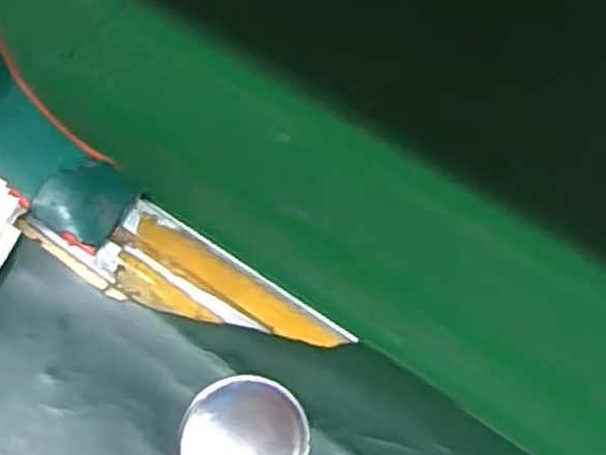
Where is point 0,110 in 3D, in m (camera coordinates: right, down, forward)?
(-0.136, -0.052, 0.332)

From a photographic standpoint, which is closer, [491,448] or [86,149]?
[491,448]

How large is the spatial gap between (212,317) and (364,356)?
0.07 metres

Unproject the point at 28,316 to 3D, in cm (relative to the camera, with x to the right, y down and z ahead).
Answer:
(-12.0, 3.9, 33.0)

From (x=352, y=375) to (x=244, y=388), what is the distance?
132 mm

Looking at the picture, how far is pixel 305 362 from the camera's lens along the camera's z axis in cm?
33.7

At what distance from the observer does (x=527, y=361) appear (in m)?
0.34

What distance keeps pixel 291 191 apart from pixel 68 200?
10.7cm

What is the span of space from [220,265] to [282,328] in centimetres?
4.0

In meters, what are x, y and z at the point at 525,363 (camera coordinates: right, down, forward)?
(0.088, 0.054, 0.339)

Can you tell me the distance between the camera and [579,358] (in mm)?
337

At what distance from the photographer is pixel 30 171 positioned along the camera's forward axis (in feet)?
1.12

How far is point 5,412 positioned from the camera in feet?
1.03

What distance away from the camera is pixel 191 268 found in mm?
351

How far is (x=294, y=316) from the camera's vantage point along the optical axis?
346 millimetres

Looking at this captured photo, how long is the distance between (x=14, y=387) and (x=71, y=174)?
97 mm

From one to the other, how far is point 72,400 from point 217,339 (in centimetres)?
6.4

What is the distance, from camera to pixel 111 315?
1.092 feet

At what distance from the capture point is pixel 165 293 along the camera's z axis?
13.47 inches
